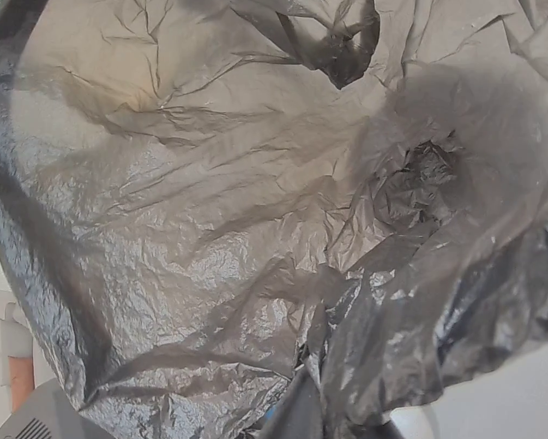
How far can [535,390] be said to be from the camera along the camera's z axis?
262mm

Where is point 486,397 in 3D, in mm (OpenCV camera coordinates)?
(315, 280, 313)

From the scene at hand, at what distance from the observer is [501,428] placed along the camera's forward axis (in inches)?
11.04

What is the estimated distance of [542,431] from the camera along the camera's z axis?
0.771ft

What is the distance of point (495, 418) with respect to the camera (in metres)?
0.292

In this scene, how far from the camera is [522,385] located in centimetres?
27.9

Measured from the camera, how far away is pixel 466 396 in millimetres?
333

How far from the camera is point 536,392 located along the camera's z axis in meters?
0.260

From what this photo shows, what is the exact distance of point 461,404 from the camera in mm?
335

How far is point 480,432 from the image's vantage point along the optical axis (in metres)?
0.301
